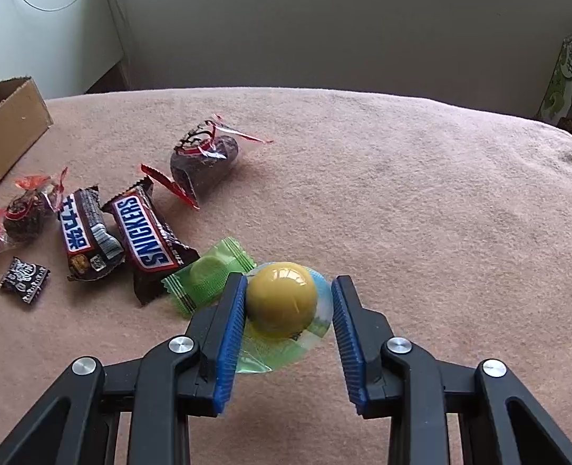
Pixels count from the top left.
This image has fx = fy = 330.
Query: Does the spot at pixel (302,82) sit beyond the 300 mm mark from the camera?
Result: yes
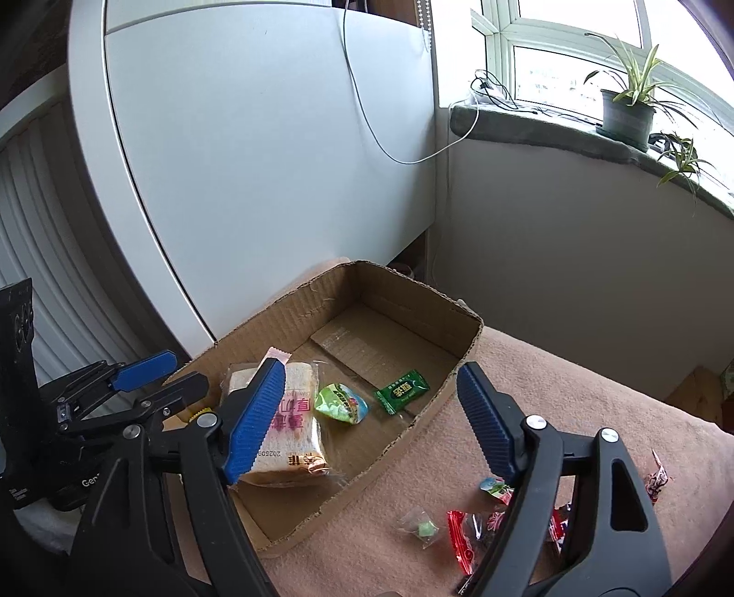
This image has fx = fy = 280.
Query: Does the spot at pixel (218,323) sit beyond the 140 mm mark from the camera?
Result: yes
